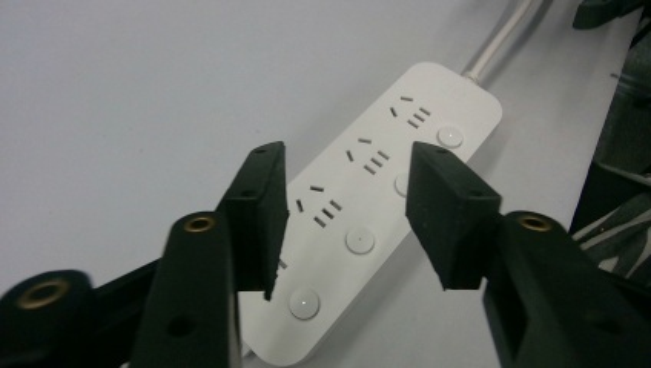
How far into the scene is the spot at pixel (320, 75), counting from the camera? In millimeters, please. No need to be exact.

264 millimeters

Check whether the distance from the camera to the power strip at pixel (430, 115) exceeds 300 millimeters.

No

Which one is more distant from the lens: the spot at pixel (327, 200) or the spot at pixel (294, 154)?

The spot at pixel (294, 154)

